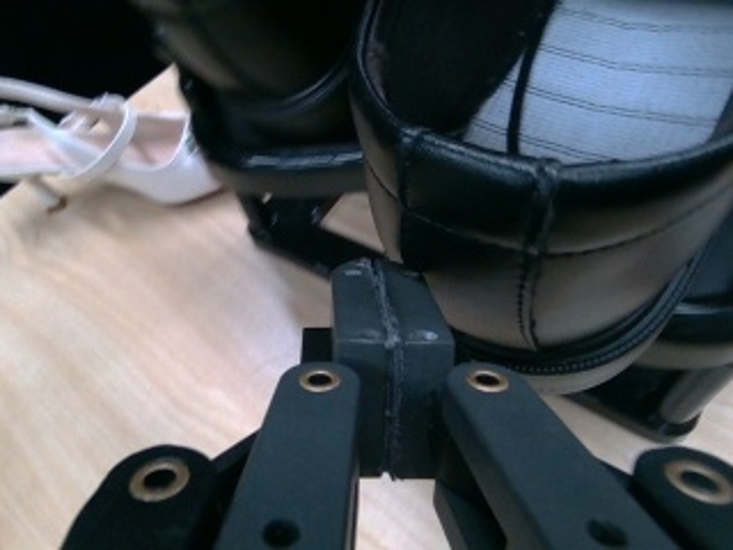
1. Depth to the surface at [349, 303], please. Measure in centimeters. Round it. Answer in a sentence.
In this image, the depth of the surface at [349, 303] is roughly 9 centimeters.
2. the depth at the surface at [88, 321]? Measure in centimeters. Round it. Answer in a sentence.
The surface at [88, 321] has a depth from the camera of 33 centimeters.
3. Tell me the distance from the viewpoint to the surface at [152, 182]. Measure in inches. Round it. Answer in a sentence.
From where the picture was taken, the surface at [152, 182] is about 14 inches away.
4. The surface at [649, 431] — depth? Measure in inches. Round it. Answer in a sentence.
The depth of the surface at [649, 431] is 9 inches.
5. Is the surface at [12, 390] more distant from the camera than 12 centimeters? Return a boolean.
true
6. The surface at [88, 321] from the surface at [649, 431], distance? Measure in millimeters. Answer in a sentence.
The segment joining the surface at [88, 321] and the surface at [649, 431] has a length of 332 millimeters.
